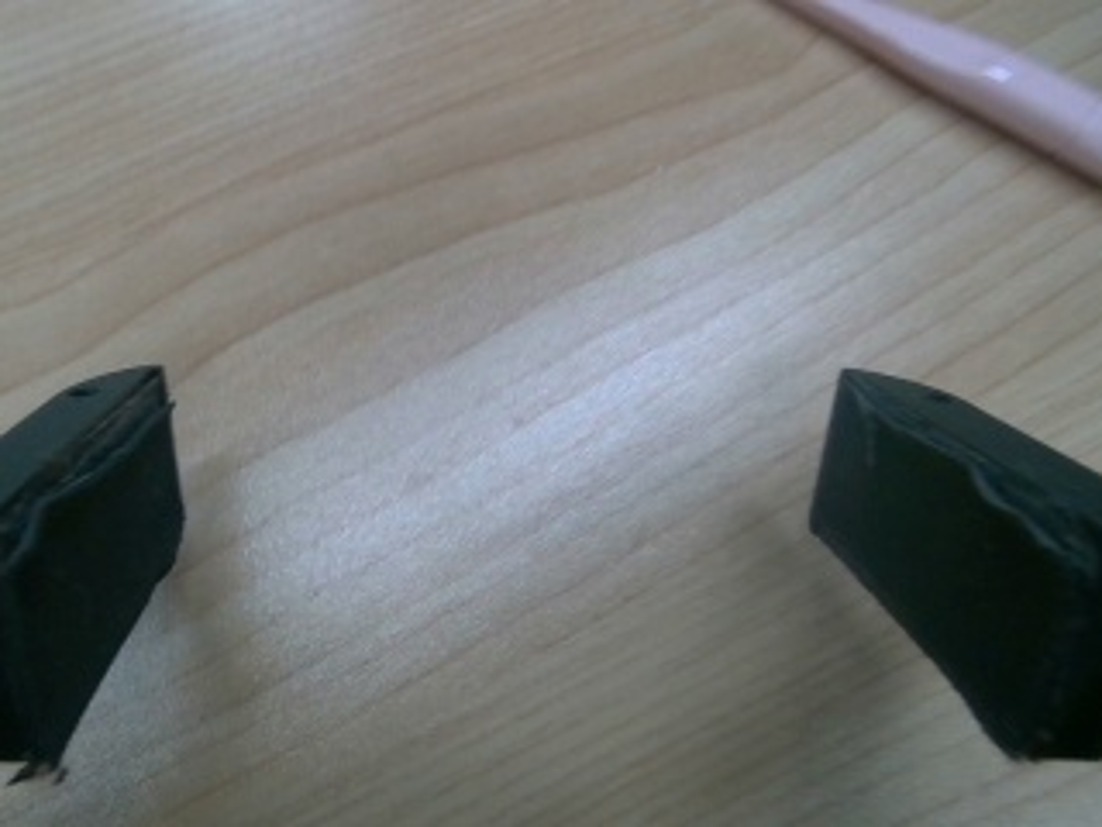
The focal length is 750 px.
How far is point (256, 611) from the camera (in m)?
0.100
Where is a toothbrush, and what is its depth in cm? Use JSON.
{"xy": [1031, 94], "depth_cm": 13.3}
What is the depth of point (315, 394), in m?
0.112
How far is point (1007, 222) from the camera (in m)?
0.126
